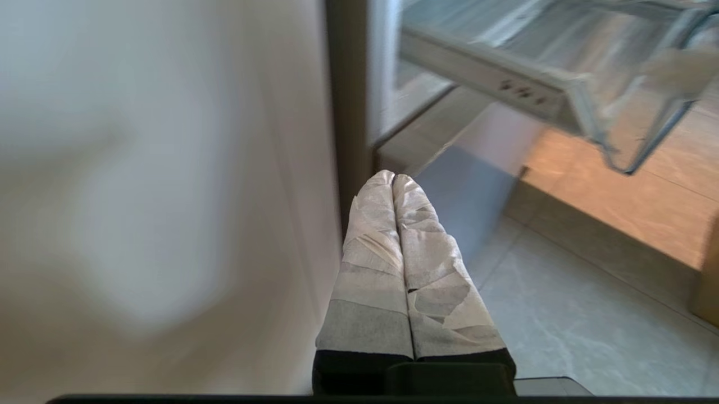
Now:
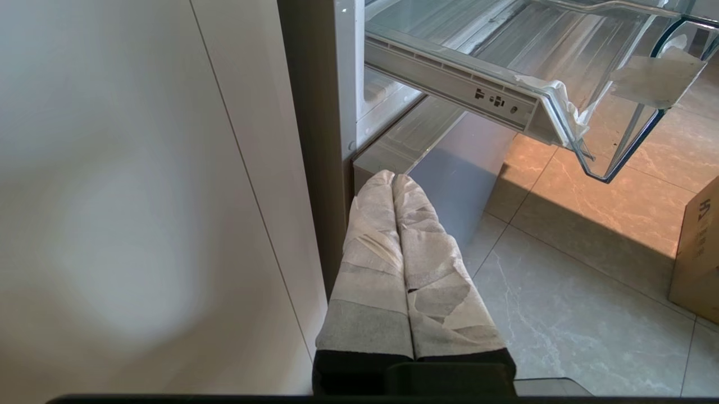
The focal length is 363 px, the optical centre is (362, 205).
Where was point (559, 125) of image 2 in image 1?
[585, 118]
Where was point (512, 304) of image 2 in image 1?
[525, 306]
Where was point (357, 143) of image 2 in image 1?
[383, 131]
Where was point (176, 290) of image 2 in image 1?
[209, 258]
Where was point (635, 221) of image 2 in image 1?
[658, 230]
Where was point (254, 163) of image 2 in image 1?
[287, 142]
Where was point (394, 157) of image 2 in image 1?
[419, 145]
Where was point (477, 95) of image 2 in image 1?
[503, 87]
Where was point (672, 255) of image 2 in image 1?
[695, 266]
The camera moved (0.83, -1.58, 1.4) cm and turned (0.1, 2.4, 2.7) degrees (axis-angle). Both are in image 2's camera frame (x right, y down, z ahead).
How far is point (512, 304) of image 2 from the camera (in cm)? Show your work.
Same point in image 1: (525, 306)
Lens distortion: small
Without the rotation = (525, 306) rotated by (-0.1, -2.4, -2.7) degrees = (512, 298)
Disparity in y = 298 - 304 = -6 px, too small to triangulate
Depth by eye ≈ 109.4 cm
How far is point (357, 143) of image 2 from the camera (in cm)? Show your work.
Same point in image 1: (383, 131)
Lens distortion: small
Without the rotation = (383, 131) rotated by (-0.1, -2.4, -2.7) degrees = (364, 131)
Disparity in y = 131 - 143 = -12 px
Pixels from centre = 131 - 205 = -74 px
Depth = (focal length × move down - pixels from centre × move ahead) / disparity = (363 × (-1.58) - (-74) × 1.4) / (-12) = (-573.54 - (-103.6)) / (-12) = -469.94 / (-12) = 39.2 cm
